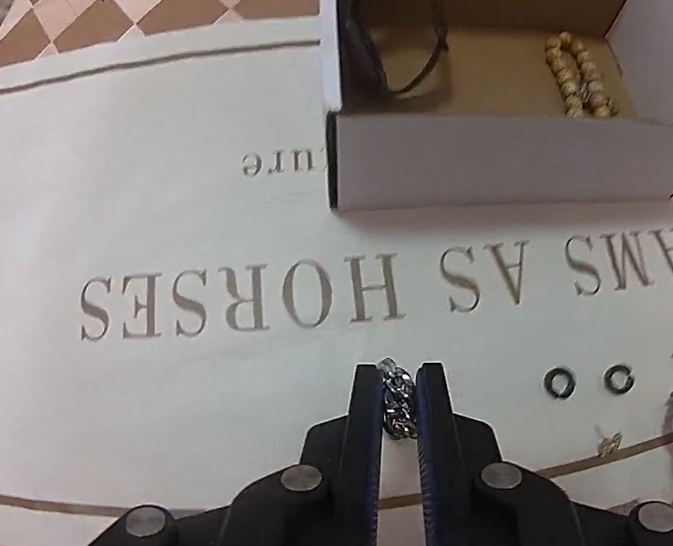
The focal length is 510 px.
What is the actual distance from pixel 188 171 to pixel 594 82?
0.701ft

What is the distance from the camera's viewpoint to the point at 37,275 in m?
0.213

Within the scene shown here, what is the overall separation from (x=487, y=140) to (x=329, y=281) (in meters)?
0.086

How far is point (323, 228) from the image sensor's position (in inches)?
8.64

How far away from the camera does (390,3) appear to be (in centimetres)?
23.8

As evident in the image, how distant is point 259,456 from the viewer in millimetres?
189

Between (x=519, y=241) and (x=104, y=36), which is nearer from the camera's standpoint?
(x=519, y=241)

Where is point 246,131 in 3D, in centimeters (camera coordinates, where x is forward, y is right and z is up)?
(23.6, -4.4, 6.8)

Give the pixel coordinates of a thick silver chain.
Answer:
(397, 402)

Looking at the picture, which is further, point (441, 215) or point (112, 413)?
point (441, 215)

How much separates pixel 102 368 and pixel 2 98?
0.606 feet

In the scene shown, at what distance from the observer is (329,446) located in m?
0.086

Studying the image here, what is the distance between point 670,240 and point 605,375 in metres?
0.083

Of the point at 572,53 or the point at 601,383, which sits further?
the point at 572,53

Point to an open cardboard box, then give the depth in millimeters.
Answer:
[523,173], 196 millimeters

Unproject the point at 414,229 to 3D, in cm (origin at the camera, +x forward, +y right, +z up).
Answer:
(21.9, 3.4, 1.9)

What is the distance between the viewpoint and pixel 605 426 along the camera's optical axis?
0.189 meters

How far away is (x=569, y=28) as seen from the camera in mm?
253

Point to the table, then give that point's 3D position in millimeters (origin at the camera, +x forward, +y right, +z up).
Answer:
[193,214], at (222, -65, 26)

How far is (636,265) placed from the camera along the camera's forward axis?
0.212 m
